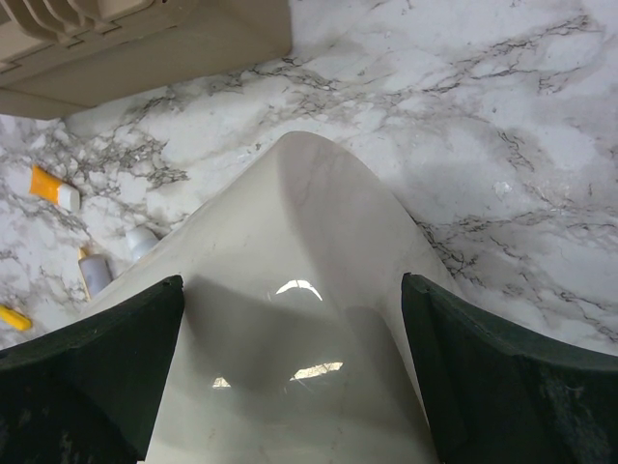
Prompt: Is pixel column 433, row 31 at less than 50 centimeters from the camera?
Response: yes

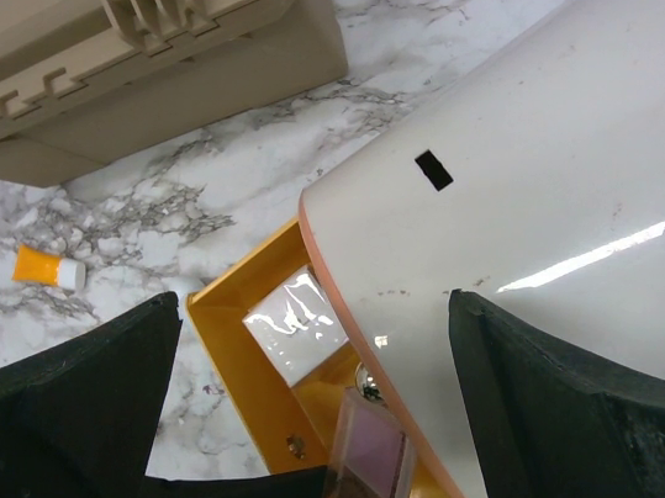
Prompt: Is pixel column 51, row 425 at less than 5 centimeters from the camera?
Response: no

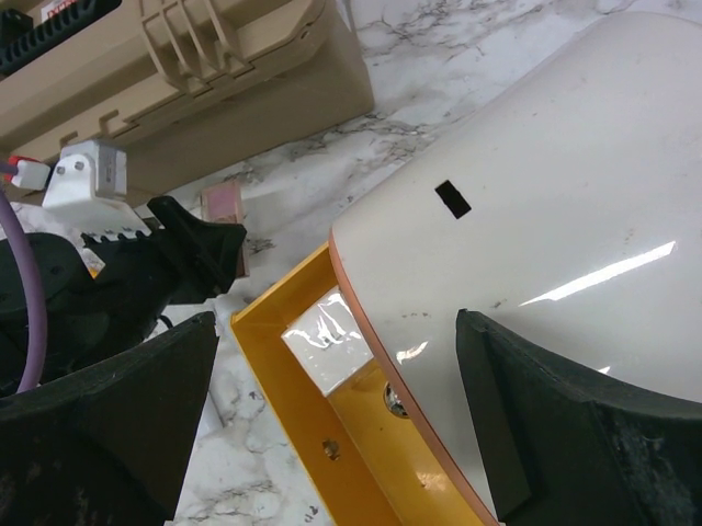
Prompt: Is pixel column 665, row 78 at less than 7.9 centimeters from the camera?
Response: no

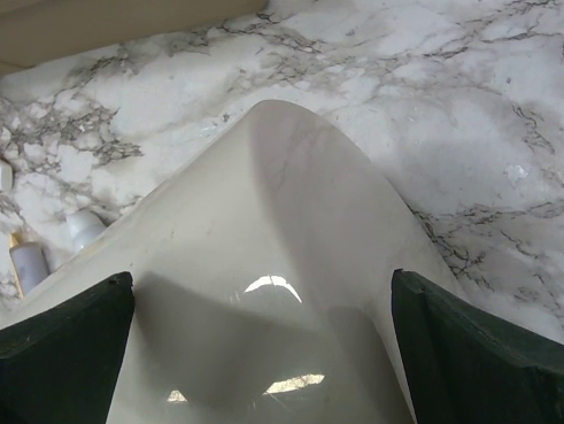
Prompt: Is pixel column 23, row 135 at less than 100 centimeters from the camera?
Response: yes

